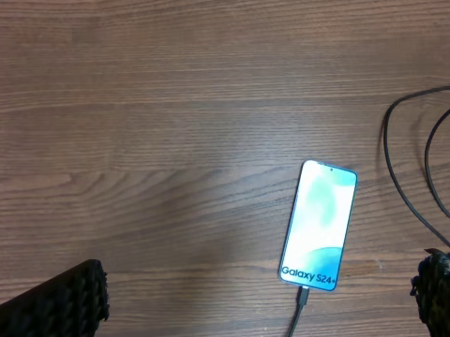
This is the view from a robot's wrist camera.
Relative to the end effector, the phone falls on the right.
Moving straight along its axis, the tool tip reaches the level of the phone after 0.260 m.
